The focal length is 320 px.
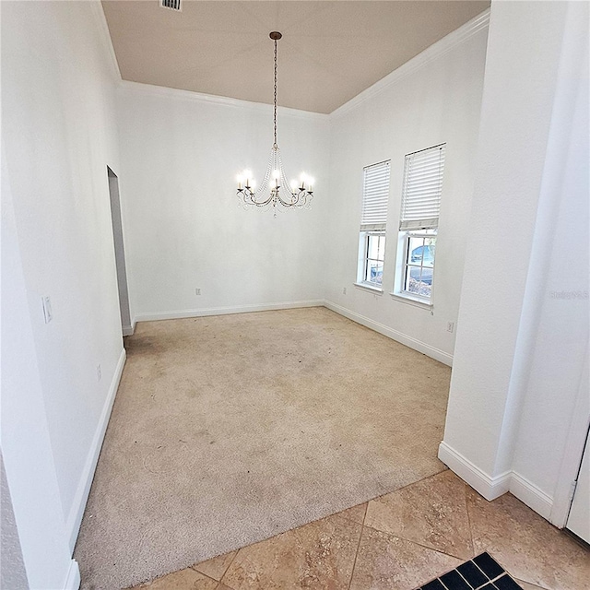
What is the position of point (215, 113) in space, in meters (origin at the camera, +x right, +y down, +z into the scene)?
(-1.16, -2.64, 4.72)

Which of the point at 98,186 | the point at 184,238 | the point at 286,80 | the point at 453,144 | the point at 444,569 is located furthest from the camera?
the point at 184,238

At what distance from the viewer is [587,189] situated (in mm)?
1362

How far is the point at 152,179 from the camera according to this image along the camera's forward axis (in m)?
4.58

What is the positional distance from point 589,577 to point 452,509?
53 centimetres

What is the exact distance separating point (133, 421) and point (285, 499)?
52.5 inches

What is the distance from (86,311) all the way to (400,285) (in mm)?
3411

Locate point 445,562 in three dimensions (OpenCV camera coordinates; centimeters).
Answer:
(65, 116, 140)

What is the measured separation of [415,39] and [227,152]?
2.81 m

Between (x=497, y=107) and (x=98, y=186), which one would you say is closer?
(x=497, y=107)

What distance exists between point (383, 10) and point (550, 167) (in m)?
2.33

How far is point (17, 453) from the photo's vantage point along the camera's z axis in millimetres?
879

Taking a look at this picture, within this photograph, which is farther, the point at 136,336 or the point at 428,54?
the point at 136,336

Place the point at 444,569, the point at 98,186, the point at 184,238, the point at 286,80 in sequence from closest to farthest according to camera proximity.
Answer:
1. the point at 444,569
2. the point at 98,186
3. the point at 286,80
4. the point at 184,238

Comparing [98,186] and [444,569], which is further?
[98,186]

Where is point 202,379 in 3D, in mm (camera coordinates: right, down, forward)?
(-878, 799, 3066)

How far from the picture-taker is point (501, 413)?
5.39 feet

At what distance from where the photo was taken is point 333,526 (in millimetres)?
1563

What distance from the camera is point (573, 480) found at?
1.50 meters

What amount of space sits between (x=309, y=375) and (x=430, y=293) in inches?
66.2

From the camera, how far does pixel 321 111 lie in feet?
16.9

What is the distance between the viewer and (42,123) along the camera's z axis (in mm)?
1504

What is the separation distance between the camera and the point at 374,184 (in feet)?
14.6
